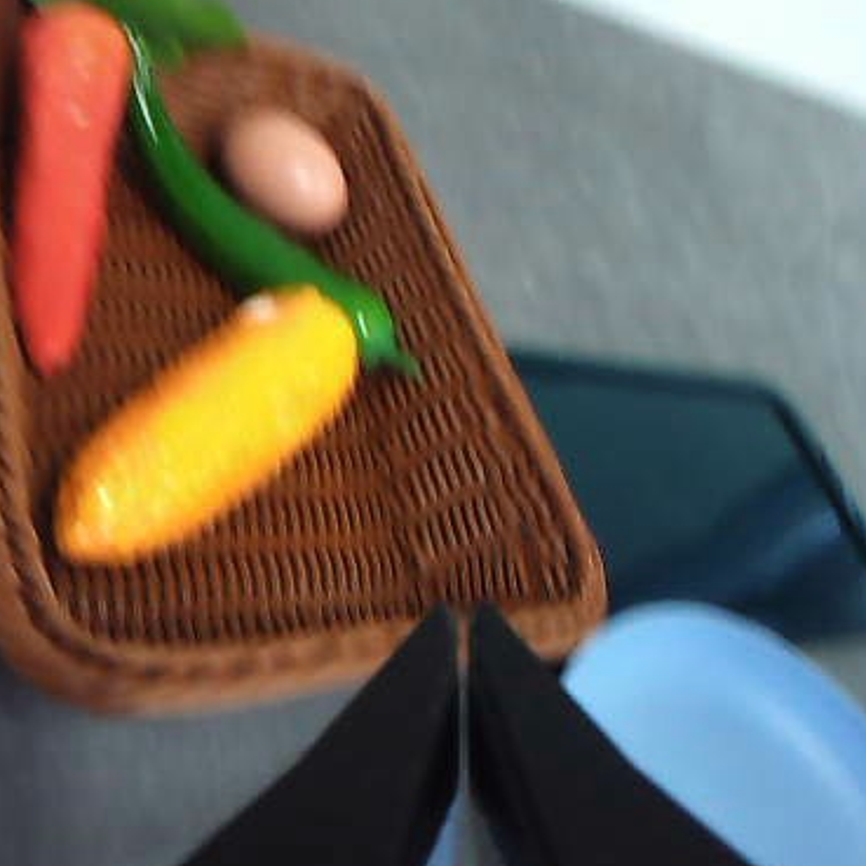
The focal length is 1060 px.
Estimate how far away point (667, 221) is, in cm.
71.8
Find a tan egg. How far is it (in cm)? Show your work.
Position in the image: (285, 172)
Endpoints: (236, 120), (339, 223)
Size in the image = √((339 − 236)² + (223 − 120)²) = 146 px
Actual size ≈ 6.0 cm
Distance = focal length × actual size ÷ size in the image = 1060 × 6.0 ÷ 146 = 43.6 cm
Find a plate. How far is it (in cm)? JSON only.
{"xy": [763, 749], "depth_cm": 43.5}
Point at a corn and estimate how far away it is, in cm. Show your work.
Position in the image: (205, 421)
Endpoints: (158, 376), (254, 494)
Size in the image = √((254 − 158)² + (494 − 376)²) = 152 px
Actual size ≈ 4.7 cm
Distance = focal length × actual size ÷ size in the image = 1060 × 4.7 ÷ 152 = 32.8 cm
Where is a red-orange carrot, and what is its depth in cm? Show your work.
Position in the image: (69, 177)
Endpoints: (15, 186), (109, 191)
Size in the image = √((109 − 15)² + (191 − 186)²) = 94 px
Actual size ≈ 3.1 cm
Distance = focal length × actual size ÷ size in the image = 1060 × 3.1 ÷ 94 = 35.0 cm
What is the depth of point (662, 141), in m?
0.806
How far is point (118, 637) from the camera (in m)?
0.312
